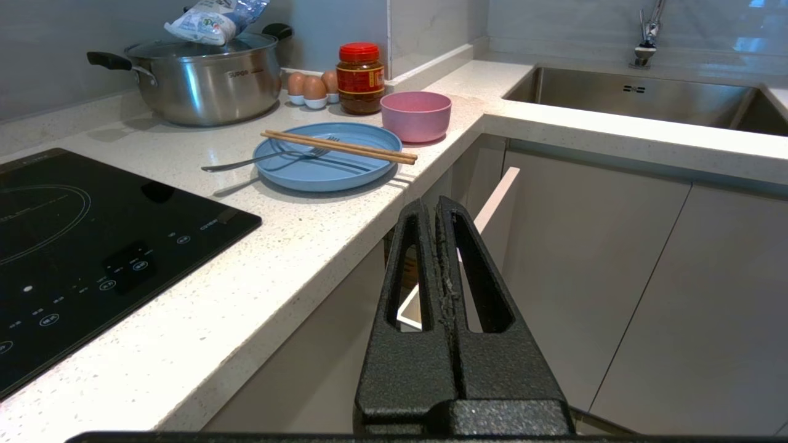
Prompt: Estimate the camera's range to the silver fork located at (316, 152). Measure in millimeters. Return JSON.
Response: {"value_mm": 580}

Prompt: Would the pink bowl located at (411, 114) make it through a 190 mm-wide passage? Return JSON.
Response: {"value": true}

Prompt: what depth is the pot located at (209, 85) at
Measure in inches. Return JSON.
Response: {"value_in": 24.9}

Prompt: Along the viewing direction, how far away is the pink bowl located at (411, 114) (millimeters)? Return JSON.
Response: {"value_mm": 593}

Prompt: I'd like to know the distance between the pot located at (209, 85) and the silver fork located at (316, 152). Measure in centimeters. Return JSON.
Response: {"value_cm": 22.0}

